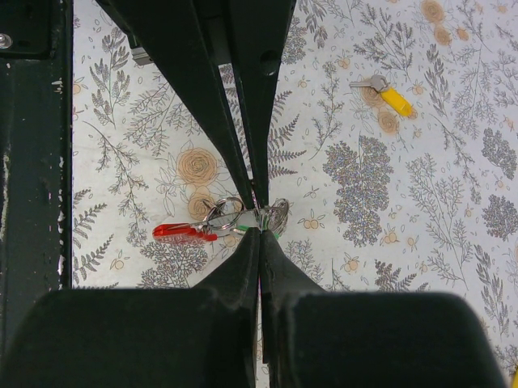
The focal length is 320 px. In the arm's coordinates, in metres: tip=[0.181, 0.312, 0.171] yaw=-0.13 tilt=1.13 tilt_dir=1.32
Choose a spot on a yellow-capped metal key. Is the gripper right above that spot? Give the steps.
Yellow-capped metal key: at (378, 82)
Spot straight below the gripper: (220, 256)
Offset right in the image ≈ 0.187 m
Offset up in the image ≈ 0.215 m
Image right, in the arm's axes = (cos(yaw), sin(yaw)) = (cos(-0.13), sin(-0.13)) = (0.992, -0.130)
Image up, in the arm's axes = (-sin(yaw), cos(yaw)) = (0.130, 0.992)
Move = offset right * image right + offset up * image up = 0.187 * (0.992, -0.130) + 0.215 * (0.130, 0.992) = (0.213, 0.189) m
New position = tip + move = (0.181, 0.312) + (0.213, 0.189) = (0.394, 0.501) m
Distance to move = sqrt(0.213^2 + 0.189^2) = 0.285 m
Lined up (within 0.02 m)? 0.285 >= 0.02, so no
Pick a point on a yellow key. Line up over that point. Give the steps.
Yellow key: at (391, 96)
Spot straight below the gripper: (220, 256)
Offset right in the image ≈ 0.202 m
Offset up in the image ≈ 0.197 m
Image right, in the arm's axes = (cos(yaw), sin(yaw)) = (cos(-0.13), sin(-0.13)) = (0.992, -0.130)
Image up, in the arm's axes = (-sin(yaw), cos(yaw)) = (0.130, 0.992)
Move = offset right * image right + offset up * image up = 0.202 * (0.992, -0.130) + 0.197 * (0.130, 0.992) = (0.226, 0.169) m
New position = tip + move = (0.181, 0.312) + (0.226, 0.169) = (0.407, 0.481) m
Distance to move = sqrt(0.226^2 + 0.169^2) = 0.282 m
Lined up to begin with (within 0.02 m)? 0.282 >= 0.02, so no
